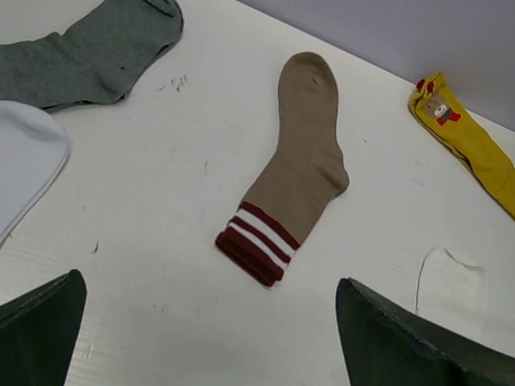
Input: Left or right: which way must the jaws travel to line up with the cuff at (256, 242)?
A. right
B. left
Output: A
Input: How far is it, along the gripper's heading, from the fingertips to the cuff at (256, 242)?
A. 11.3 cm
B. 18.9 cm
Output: B
